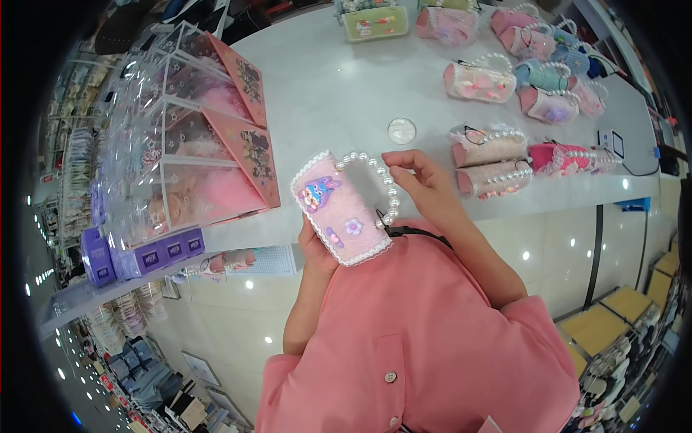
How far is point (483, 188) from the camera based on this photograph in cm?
35.3

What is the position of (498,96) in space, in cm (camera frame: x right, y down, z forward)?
(31.1, -30.0, 34.9)

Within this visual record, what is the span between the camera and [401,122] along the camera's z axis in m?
0.443

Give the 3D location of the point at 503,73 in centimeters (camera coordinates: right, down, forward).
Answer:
(30.0, -32.6, 29.3)

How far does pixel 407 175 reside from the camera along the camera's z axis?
0.280 m

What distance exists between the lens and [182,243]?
0.470 m

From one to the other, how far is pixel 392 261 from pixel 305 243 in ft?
0.461

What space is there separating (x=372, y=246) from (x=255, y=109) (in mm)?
435

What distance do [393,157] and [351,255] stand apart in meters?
0.148

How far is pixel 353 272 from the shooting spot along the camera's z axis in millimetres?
341

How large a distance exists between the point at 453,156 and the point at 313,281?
1.276 ft

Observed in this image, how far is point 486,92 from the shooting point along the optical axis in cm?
34.8

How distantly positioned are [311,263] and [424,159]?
246 mm

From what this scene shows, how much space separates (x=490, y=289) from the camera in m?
0.298

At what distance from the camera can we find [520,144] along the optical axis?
324 millimetres

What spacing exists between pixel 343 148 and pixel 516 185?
37.9cm

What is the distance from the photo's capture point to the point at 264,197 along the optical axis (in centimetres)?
44.0

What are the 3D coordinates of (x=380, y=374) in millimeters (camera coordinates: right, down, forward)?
(19, 130, 170)
